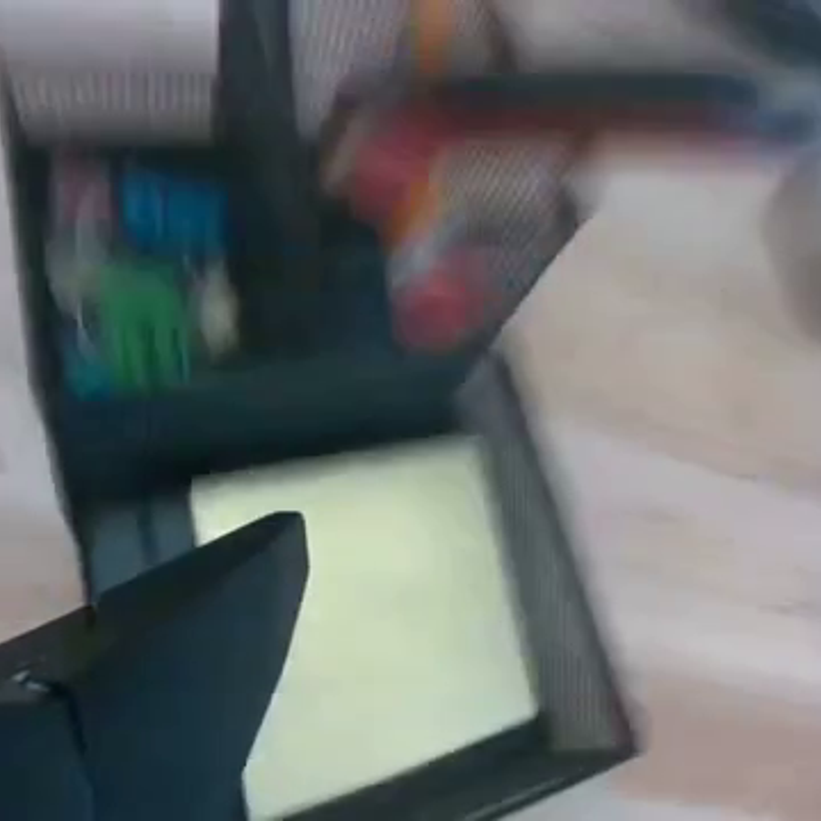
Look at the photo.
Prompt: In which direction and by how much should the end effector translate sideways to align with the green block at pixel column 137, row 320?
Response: left 9.8 cm

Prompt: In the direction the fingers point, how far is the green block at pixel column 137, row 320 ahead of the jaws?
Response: around 7.5 cm

